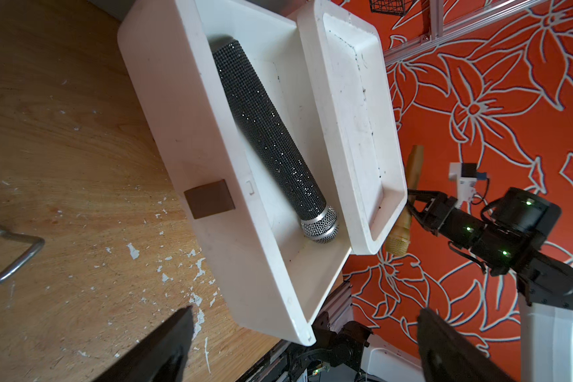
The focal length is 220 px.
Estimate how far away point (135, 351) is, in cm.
7.1
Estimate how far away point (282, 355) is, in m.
0.481
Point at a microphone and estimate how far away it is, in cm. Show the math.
Position in the image: (257, 119)
Opposite edges: (255, 151), (288, 132)
Span in the image = √((288 − 255)² + (151 − 132)²) = 38 px
Actual span ≈ 3.8 cm
Distance from the camera = focal length × actual span ÷ span in the image = 220 × 3.8 ÷ 38 = 22.0 cm
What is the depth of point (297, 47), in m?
0.238
